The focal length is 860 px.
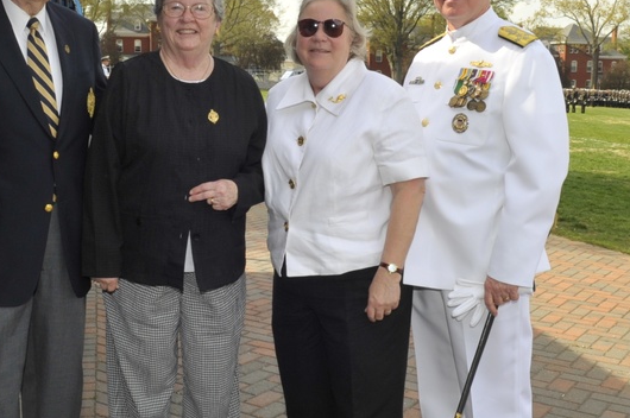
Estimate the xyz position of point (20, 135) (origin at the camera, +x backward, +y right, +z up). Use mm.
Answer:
(-2735, -942, 234)

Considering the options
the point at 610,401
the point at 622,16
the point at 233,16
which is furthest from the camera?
the point at 622,16

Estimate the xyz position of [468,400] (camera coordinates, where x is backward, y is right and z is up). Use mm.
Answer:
(-3153, 559, -699)

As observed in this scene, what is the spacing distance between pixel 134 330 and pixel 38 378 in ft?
1.27

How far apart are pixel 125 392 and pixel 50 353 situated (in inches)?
12.1

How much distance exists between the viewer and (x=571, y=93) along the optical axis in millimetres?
58976

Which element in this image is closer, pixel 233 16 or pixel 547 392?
pixel 547 392

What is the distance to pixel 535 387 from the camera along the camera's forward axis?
199 inches

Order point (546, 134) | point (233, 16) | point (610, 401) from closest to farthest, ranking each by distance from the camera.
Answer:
point (546, 134) < point (610, 401) < point (233, 16)

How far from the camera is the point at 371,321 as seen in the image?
2959 mm

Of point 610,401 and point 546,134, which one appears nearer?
point 546,134

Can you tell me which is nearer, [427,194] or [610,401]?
[427,194]

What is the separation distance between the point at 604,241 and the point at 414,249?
7661 mm

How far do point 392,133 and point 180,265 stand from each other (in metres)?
0.86

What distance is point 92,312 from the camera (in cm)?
634

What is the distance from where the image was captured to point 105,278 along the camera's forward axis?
2919mm

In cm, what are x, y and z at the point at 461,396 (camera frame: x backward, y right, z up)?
(-311, 53, -67)

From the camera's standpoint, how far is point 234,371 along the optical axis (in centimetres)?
319

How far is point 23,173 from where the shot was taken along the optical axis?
108 inches

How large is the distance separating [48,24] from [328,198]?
3.67 feet

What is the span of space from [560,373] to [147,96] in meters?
3.48

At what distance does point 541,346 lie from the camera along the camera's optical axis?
233 inches

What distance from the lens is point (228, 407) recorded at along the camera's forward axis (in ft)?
10.5
